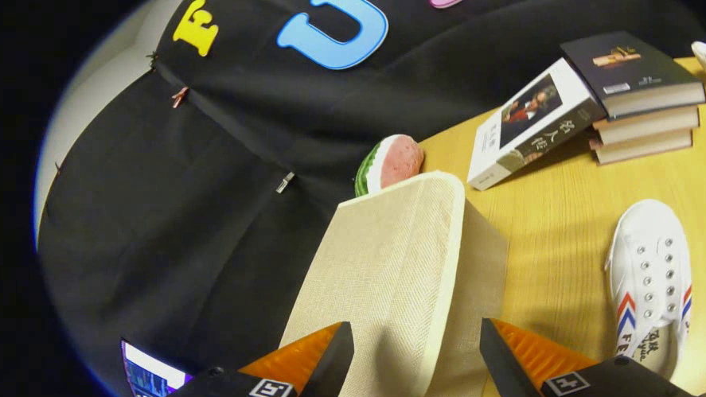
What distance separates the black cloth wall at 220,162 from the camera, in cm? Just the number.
110.6
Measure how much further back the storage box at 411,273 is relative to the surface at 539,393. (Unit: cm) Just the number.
15.7
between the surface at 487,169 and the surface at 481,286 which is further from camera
surface at 487,169
